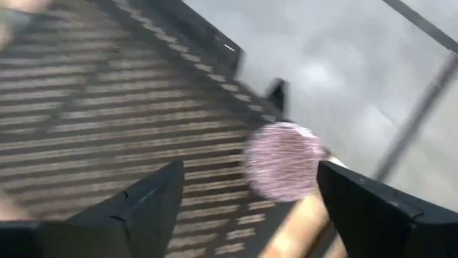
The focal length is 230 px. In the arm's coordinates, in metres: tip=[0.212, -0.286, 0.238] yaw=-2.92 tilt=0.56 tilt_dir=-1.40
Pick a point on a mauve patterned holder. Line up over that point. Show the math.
Mauve patterned holder: pixel (285, 153)
Spot straight below the gripper: (234, 174)
Gap right in the picture ≈ 0.033 m
Gap up in the picture ≈ 0.015 m
Picture right, in the arm's axes = (cos(yaw), sin(yaw)) = (cos(-2.92), sin(-2.92)) = (-0.976, -0.220)
Picture up, in the arm's axes = (-sin(yaw), cos(yaw)) = (0.220, -0.976)
Move = gap right × picture right + gap up × picture up = 0.033 × (-0.976, -0.220) + 0.015 × (0.220, -0.976) = (-0.029, -0.022) m
Goal = tip + move = (0.212, -0.286) + (-0.029, -0.022) = (0.183, -0.308) m
Distance to move = √((-0.029)² + (-0.022)²) = 0.036 m
Lined up to begin with (within 0.02 m)? 0.036 ≥ 0.02, so no
